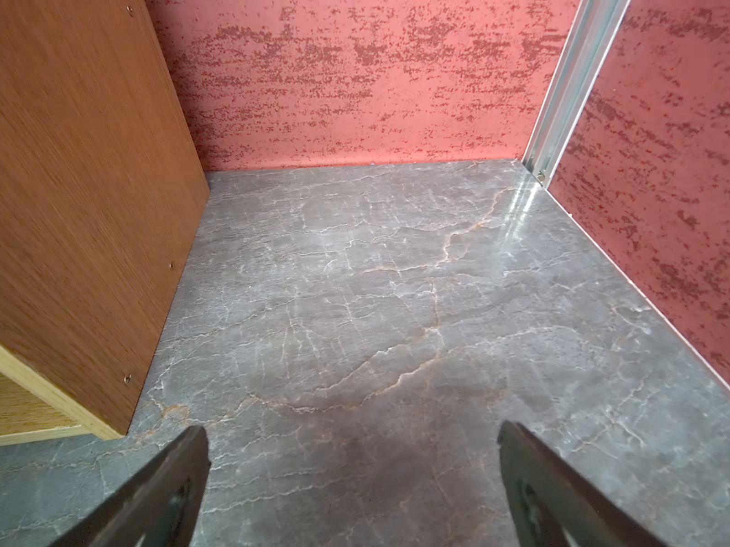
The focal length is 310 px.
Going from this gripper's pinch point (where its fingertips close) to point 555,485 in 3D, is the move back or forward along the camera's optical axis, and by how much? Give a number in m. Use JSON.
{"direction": "back", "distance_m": 0.023}

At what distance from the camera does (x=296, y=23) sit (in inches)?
12.87

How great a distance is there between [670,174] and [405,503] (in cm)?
36.1

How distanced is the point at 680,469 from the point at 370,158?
15.64 inches

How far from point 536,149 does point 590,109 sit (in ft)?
0.230

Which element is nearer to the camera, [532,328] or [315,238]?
[532,328]

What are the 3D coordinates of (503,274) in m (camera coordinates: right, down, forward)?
(0.123, 0.001, 0.280)

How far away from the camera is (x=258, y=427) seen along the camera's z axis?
188 mm

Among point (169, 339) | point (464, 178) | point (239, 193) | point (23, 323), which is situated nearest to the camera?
point (23, 323)

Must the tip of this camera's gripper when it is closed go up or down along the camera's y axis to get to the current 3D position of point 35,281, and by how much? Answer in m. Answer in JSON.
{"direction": "up", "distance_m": 0.046}

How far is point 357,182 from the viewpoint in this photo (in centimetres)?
37.9

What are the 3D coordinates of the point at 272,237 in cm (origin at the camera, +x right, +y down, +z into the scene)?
(-9.5, -3.5, 30.8)

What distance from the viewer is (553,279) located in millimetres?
277

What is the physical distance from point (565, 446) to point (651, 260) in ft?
0.803

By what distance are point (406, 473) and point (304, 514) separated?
5.8 cm

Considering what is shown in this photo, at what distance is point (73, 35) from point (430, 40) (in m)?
0.329

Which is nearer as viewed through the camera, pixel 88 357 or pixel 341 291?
pixel 88 357

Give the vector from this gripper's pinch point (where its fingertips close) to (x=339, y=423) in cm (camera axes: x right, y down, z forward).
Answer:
(-1.2, 3.8, 9.6)

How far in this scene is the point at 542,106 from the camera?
413mm

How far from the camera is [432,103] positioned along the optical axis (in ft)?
1.298

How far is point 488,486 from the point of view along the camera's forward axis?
17.2 centimetres

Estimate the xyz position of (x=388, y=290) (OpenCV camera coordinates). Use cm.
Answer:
(2.0, 1.3, 26.5)

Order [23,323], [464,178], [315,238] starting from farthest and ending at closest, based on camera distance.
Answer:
[464,178] > [315,238] > [23,323]

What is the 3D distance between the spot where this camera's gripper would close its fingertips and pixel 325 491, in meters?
0.097

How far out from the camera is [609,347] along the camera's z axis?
0.762 ft

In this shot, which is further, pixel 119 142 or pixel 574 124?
pixel 574 124

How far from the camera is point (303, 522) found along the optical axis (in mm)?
158
